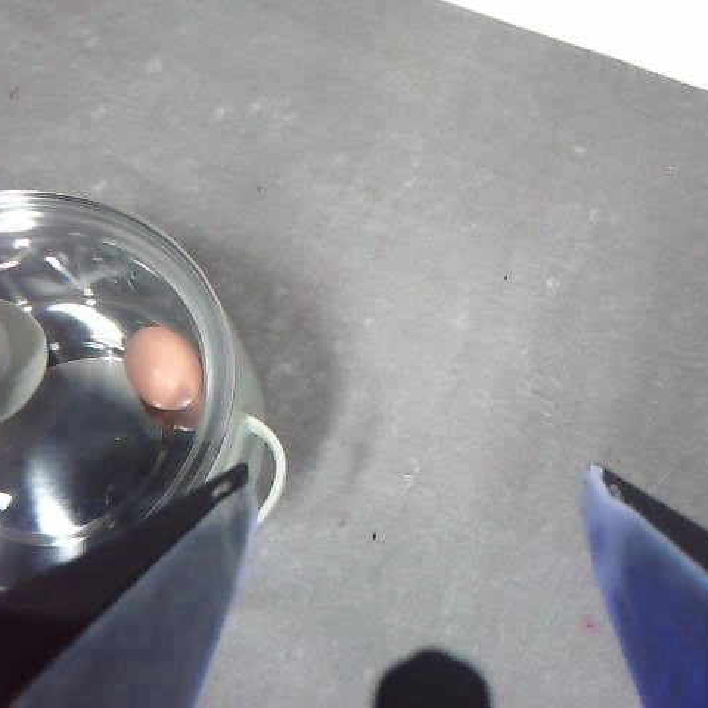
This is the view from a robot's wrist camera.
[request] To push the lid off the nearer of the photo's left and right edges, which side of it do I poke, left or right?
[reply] right
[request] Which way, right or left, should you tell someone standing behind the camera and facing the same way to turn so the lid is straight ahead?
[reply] left
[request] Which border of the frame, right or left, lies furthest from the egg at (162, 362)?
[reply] right
